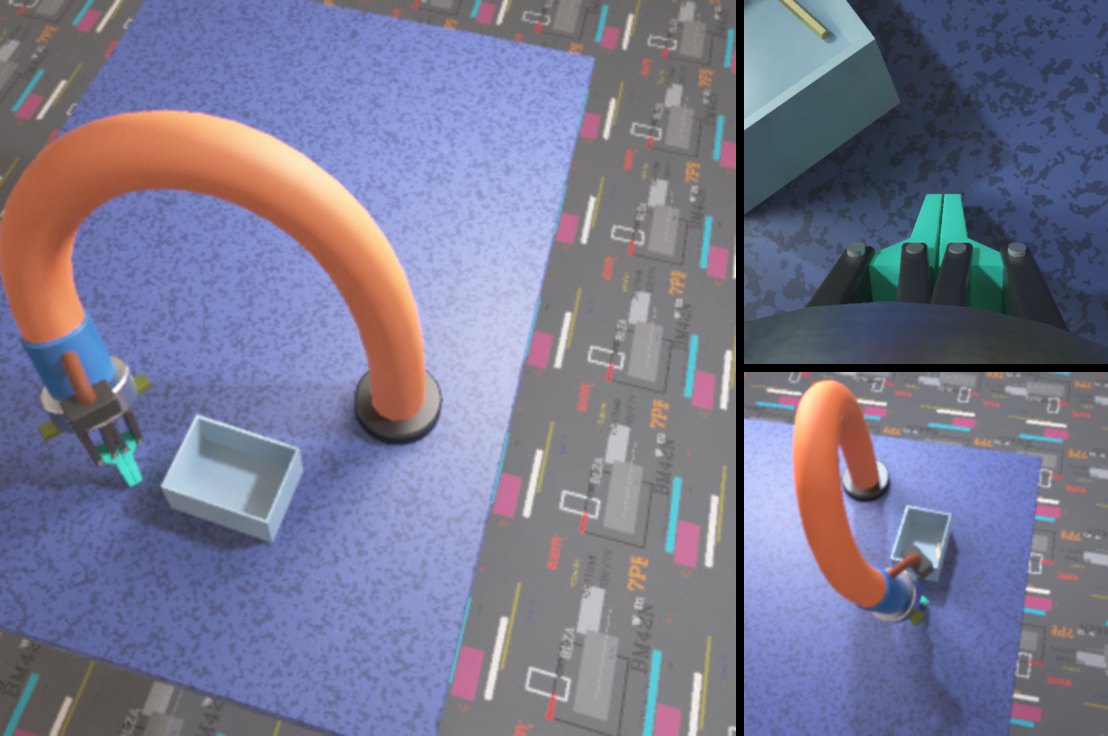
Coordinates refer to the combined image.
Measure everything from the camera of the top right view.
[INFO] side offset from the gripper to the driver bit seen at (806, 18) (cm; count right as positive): -5.4
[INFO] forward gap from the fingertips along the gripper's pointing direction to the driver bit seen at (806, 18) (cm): 3.0
